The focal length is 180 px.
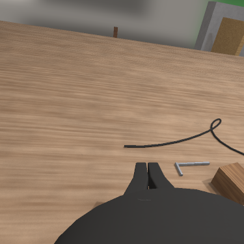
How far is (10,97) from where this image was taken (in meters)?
0.333

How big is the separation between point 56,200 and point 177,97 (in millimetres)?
322

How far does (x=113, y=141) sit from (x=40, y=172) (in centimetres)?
9.7

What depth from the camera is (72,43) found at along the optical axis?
679 mm

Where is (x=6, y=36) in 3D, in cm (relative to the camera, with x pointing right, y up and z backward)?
(-39.0, 29.1, -64.1)

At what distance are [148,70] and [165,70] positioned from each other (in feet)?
0.203

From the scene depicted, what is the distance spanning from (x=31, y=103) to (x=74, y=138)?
118 mm

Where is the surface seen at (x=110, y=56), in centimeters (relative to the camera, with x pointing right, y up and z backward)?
(-3.6, 22.4, -61.5)

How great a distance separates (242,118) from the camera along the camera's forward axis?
367 mm

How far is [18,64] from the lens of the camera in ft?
1.504

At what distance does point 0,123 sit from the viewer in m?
0.275

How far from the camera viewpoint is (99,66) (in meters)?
0.516

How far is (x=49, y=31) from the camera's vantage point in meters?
0.798

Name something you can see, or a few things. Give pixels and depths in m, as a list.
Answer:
- hex key (188, 164): 0.242 m
- block (236, 184): 0.191 m

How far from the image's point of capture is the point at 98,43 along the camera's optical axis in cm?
73.5
